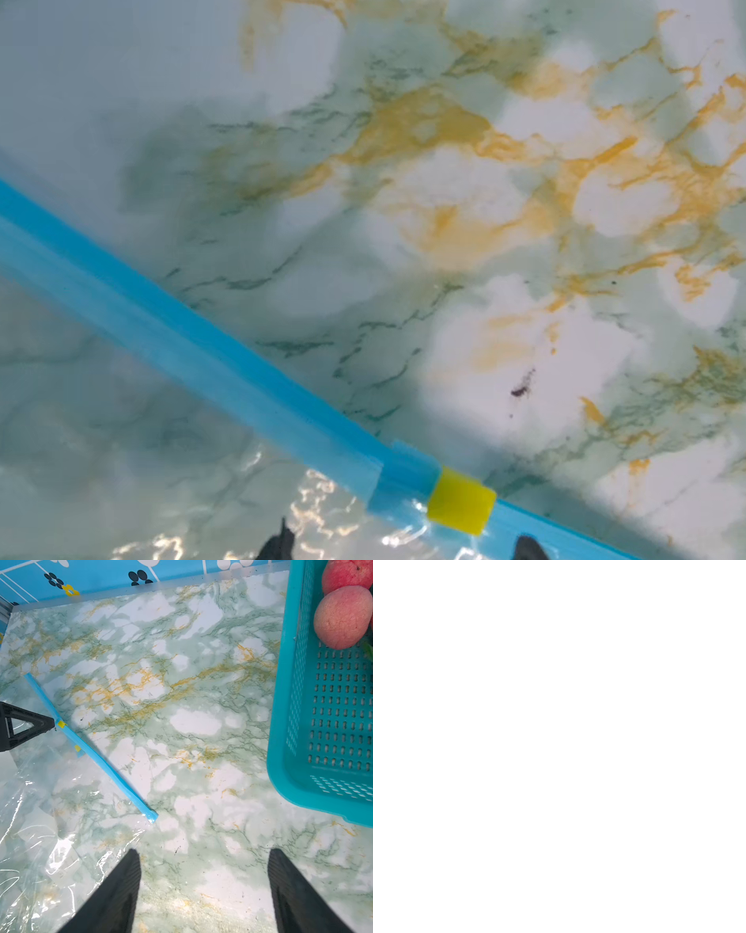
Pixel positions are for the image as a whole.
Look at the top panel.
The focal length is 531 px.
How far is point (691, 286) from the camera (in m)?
0.150
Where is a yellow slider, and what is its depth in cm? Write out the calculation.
Position in the image: (461, 501)
Opposite edges: (432, 491), (490, 516)
Apparent span = √((490 - 432)² + (516 - 491)²) = 63 px
Physical span ≈ 1.5 cm
Distance = focal length × physical span / apparent span = 531 × 1.5 / 63 = 12.6 cm
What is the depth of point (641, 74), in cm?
14.1
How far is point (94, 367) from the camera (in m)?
0.109
